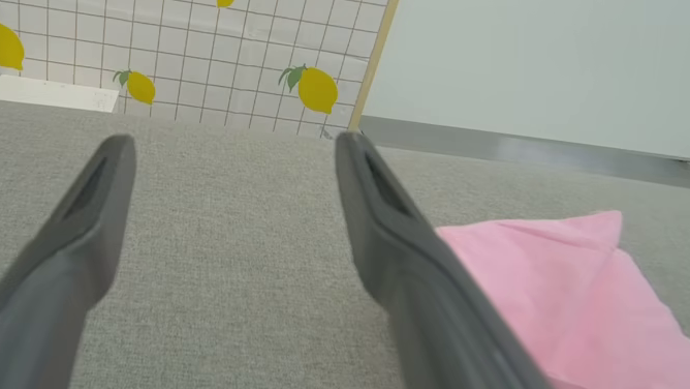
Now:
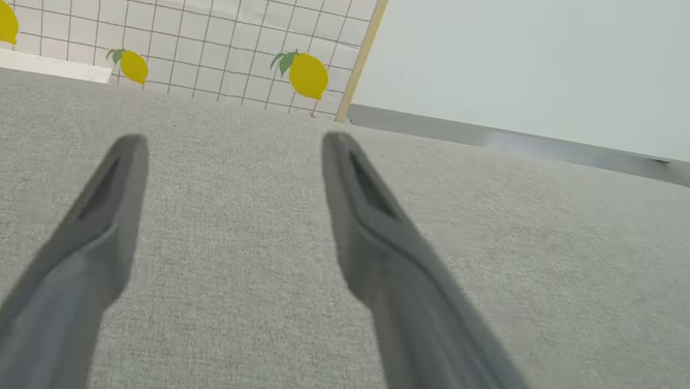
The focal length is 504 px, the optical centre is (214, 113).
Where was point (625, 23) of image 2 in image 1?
[638, 22]
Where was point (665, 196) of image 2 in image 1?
out of view
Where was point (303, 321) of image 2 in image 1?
[324, 369]
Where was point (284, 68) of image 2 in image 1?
[292, 83]
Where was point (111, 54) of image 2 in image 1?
[117, 76]
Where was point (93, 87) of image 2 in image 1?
[98, 118]
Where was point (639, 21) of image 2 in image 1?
[653, 20]
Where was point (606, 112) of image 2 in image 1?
[624, 113]
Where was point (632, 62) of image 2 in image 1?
[648, 62]
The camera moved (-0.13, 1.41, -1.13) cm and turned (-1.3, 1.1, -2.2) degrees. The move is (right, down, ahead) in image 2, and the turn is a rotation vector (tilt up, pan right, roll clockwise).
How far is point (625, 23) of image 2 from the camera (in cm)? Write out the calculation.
In image 1: (638, 22)
Lens distortion: too large to triangulate
Depth by eye ≈ 110.9 cm
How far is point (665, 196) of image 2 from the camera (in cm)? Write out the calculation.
In image 1: out of view, so can't triangulate
Depth by eye ≈ 50.4 cm
